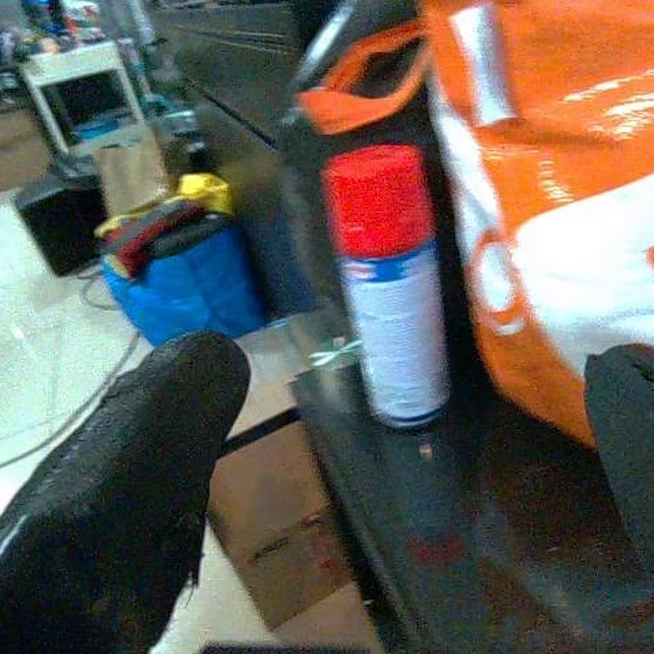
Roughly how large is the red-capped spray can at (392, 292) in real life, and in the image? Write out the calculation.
True size ≈ 20.3 cm
Edge pixels: (370, 148), (413, 424)
Apparent size = √((413 − 370)² + (424 − 148)²) = 279 px
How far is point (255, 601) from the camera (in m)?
0.87
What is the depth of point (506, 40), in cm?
24.2
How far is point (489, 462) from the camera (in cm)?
39.0
